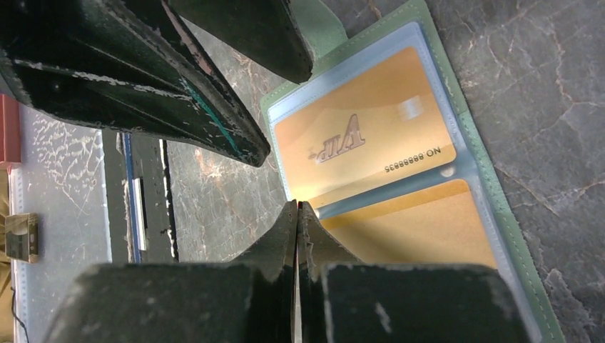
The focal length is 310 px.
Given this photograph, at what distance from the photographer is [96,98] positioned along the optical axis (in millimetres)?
109

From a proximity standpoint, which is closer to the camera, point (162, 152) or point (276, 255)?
point (276, 255)

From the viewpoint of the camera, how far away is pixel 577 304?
4.28 inches

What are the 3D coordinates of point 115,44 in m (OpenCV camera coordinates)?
(-0.055, -0.038, 0.090)

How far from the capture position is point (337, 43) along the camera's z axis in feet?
0.547

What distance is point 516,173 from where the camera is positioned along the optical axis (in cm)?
11.9

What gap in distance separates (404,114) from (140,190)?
0.261 m

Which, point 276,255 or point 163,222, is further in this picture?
point 163,222

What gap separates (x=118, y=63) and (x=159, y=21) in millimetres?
25

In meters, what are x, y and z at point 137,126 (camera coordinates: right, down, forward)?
(-0.060, -0.017, 0.113)

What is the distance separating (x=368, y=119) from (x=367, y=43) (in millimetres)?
41

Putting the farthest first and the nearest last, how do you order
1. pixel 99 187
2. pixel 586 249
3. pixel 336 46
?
pixel 99 187 > pixel 336 46 > pixel 586 249

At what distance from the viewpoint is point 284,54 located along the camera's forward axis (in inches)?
5.74

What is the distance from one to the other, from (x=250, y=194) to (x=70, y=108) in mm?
118

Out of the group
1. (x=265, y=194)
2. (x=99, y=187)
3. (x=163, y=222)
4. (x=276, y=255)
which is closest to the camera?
(x=276, y=255)

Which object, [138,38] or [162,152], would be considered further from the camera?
[162,152]

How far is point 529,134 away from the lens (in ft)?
0.384

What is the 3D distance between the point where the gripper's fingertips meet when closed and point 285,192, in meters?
0.041

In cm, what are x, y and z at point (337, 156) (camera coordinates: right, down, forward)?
(1.8, -0.8, 15.4)

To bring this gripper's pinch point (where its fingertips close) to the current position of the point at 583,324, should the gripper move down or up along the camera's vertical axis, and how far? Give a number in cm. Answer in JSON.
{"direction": "down", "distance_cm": 3.6}

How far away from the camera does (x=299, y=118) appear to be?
170 mm

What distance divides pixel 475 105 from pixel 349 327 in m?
0.127

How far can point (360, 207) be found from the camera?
0.145 metres

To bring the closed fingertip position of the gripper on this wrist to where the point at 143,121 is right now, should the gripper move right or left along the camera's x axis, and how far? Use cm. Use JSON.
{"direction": "left", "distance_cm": 5.7}

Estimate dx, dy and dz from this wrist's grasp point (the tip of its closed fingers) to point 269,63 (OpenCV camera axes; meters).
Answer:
(-0.014, -0.071, 0.003)

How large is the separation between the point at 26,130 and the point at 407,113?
26.14 inches

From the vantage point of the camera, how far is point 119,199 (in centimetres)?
31.6
